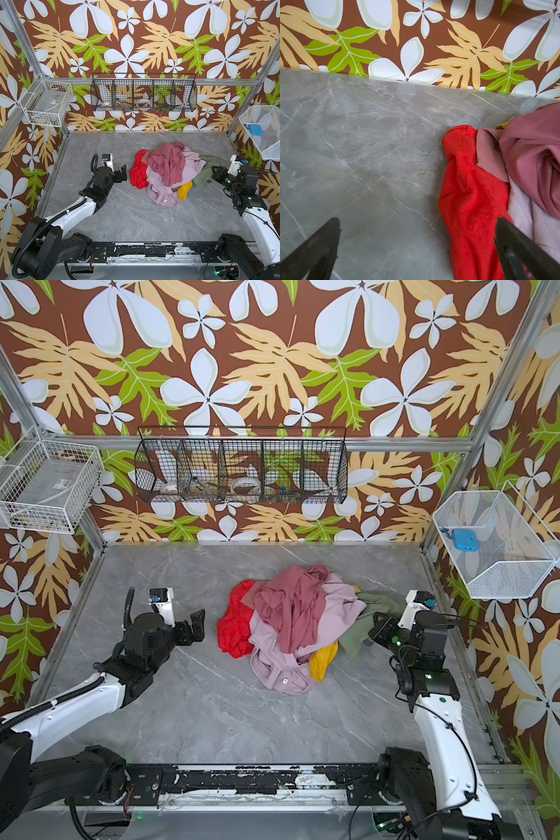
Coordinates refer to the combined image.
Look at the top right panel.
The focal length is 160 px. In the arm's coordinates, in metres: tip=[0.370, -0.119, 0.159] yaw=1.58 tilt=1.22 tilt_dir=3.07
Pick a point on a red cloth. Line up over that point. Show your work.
Red cloth: at (467, 194)
Going straight down, the gripper lands at: (392, 264)
Offset right in the picture ≈ 0.091 m
Offset up in the picture ≈ 0.067 m
Picture right, in the arm's axes = (cos(yaw), sin(yaw)) = (cos(1.58), sin(1.58)) = (-0.009, 1.000)
Picture up, in the arm's axes = (-sin(yaw), cos(yaw)) = (-1.000, -0.009)
Move = offset right · picture right + offset up · picture up = 0.091 · (-0.009, 1.000) + 0.067 · (-1.000, -0.009) = (-0.068, 0.090) m
Goal = tip + move = (0.370, -0.119) + (-0.068, 0.090) = (0.302, -0.029) m
Length of the move = √((-0.068)² + 0.090²) = 0.113 m
Lined up before the move (within 0.02 m)? 0.113 ≥ 0.02, so no
